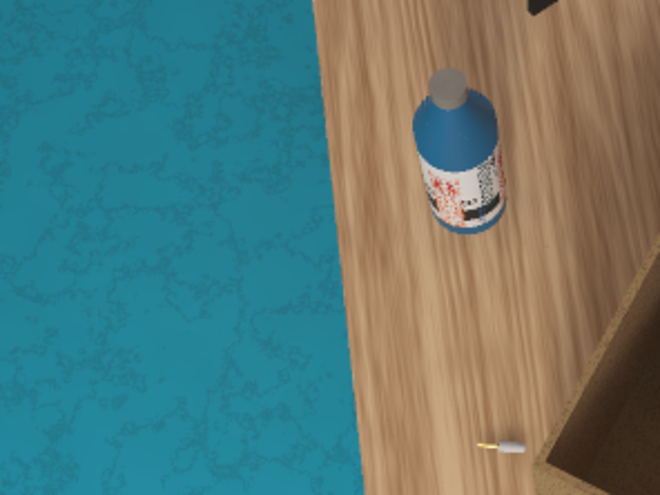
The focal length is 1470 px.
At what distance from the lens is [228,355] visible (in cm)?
204.0

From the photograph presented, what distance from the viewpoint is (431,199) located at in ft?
4.228

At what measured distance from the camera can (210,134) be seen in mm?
2194

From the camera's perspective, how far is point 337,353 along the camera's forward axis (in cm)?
201.4

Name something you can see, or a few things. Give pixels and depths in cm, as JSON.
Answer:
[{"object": "bottle", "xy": [460, 154], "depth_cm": 118.6}]
